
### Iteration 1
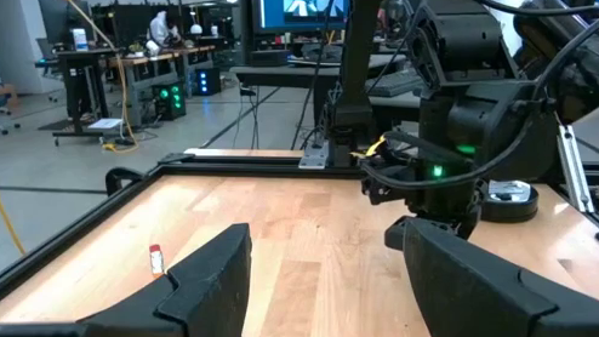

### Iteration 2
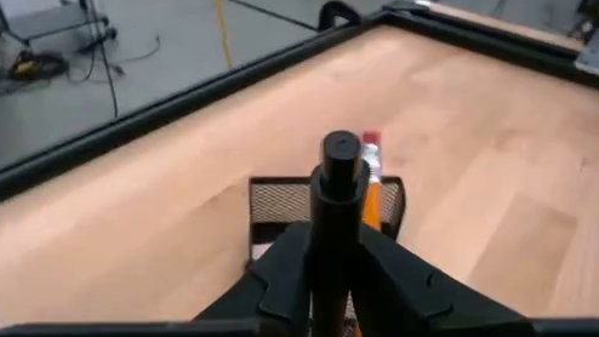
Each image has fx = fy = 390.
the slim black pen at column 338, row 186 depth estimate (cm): 7.6
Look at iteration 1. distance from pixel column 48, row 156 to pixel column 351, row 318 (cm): 413.9
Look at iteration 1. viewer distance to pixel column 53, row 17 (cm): 366.0
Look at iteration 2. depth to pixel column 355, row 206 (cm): 7.8
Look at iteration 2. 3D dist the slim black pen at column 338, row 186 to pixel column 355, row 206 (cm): 0.6
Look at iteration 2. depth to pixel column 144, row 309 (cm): 23.8
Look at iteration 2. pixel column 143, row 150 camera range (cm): 35.8
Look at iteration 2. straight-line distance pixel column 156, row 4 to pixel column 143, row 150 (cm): 330.0
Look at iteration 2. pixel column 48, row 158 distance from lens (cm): 31.6
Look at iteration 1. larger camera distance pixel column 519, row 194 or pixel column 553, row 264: pixel column 519, row 194
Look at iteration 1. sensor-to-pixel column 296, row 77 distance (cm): 129.5
